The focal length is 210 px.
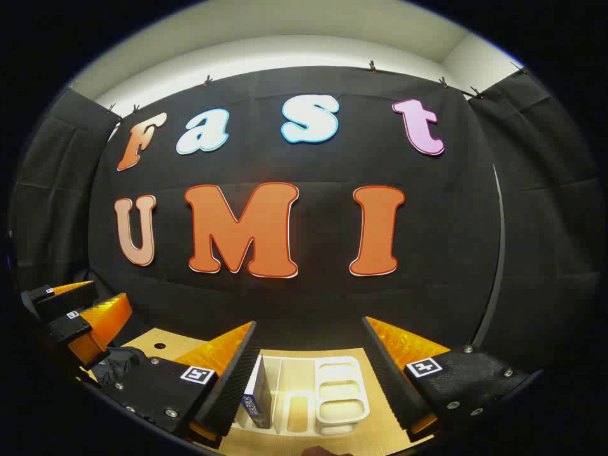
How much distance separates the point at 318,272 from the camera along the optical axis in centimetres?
60.5

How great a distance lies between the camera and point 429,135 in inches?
24.48

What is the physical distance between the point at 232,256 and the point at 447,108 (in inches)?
46.57

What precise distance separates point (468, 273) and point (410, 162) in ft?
1.816

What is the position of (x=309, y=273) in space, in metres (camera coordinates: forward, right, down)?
(0.605, 0.017, 0.157)

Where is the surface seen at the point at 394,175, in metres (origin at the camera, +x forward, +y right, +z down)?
(0.604, 0.294, -0.197)

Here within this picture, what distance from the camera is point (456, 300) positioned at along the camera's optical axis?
623 millimetres

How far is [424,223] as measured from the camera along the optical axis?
61.1 cm

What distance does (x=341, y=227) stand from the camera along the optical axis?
1.944 feet

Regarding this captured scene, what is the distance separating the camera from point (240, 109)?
0.650 meters

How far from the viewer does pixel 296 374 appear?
0.388 metres

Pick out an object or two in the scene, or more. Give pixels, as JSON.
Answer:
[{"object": "bookshelf", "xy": [339, 392]}]

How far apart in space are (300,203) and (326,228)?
0.366ft

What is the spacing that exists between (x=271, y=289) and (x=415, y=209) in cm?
55.2

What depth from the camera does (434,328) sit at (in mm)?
632
